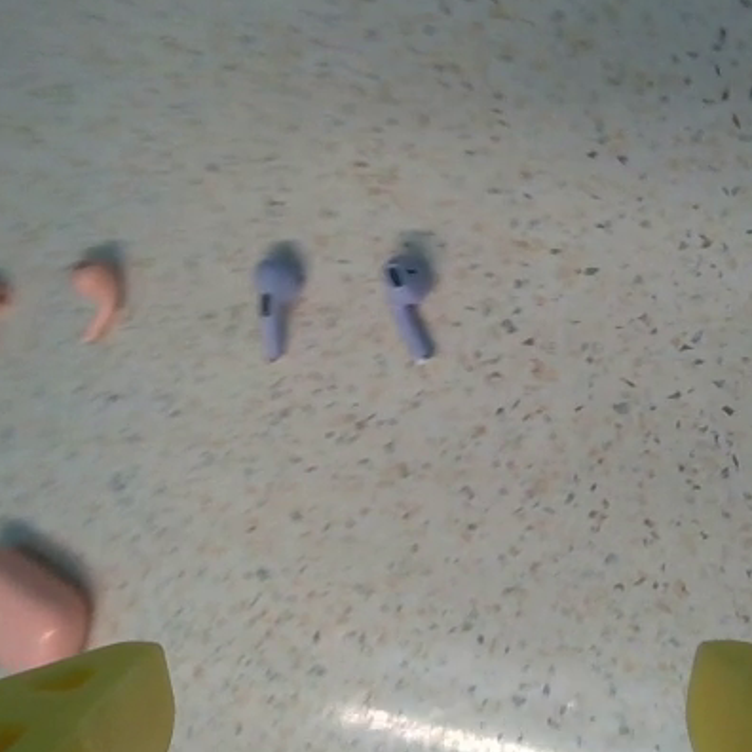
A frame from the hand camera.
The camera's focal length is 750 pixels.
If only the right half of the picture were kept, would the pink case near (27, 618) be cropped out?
yes
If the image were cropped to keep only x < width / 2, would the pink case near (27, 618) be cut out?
no
